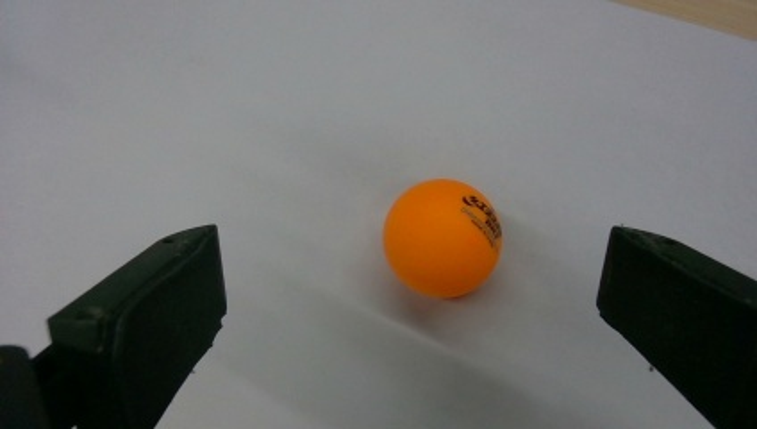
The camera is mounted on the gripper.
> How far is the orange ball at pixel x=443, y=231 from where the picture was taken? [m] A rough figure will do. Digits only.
0.12
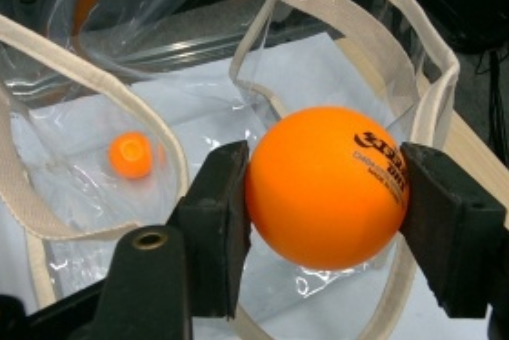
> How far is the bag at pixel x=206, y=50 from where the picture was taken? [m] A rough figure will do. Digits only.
0.43
